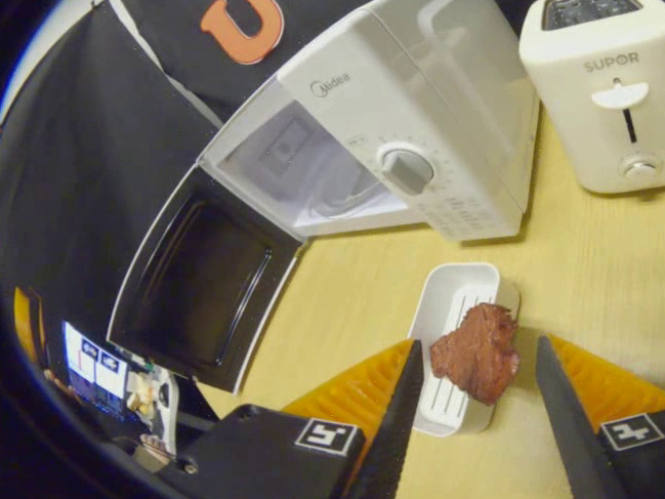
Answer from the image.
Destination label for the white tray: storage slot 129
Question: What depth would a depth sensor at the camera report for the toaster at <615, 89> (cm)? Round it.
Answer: 12 cm

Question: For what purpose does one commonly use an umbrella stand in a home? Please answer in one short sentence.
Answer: An umbrella stand is used to hold umbrellas when they are not in use.

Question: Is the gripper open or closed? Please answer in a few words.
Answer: The gripper is open.

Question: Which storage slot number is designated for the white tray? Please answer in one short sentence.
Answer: The white tray is designated for storage slot 129.

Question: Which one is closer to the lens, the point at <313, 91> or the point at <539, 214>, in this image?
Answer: The point at <313, 91>

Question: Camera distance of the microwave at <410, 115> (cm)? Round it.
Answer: 19 cm

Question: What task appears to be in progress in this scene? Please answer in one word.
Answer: Heating

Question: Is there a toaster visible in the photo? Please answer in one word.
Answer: Yes

